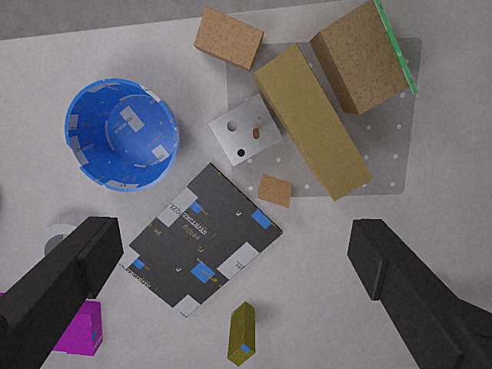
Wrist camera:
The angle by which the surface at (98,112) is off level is 76°.
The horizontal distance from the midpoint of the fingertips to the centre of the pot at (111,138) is 0.16 meters.
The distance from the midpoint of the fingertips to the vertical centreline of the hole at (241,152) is 0.03 meters.
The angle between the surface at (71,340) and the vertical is 90°.
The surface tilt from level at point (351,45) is 0°.
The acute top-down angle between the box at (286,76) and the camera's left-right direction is 56°.
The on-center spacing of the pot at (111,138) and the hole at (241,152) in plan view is 0.15 meters.
